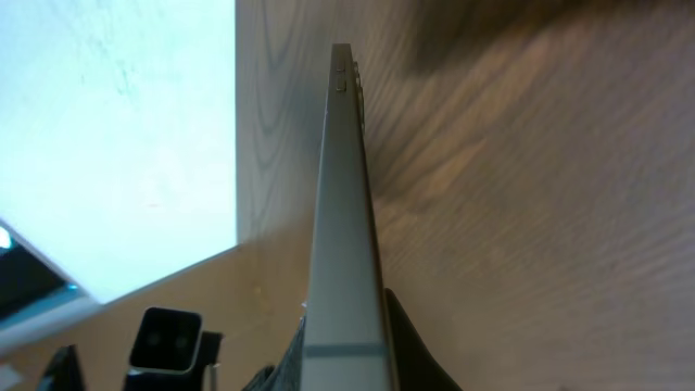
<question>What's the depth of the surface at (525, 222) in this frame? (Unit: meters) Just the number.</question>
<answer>0.203</answer>
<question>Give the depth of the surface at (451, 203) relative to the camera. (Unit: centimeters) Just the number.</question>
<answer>24.8</answer>
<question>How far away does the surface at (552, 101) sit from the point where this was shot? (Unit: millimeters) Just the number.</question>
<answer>168</answer>
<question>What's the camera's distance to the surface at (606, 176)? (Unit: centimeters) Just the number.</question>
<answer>16.0</answer>
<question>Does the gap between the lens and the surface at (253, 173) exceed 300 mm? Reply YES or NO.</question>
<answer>YES</answer>
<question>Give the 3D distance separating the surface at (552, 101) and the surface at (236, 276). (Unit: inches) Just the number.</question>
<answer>37.8</answer>
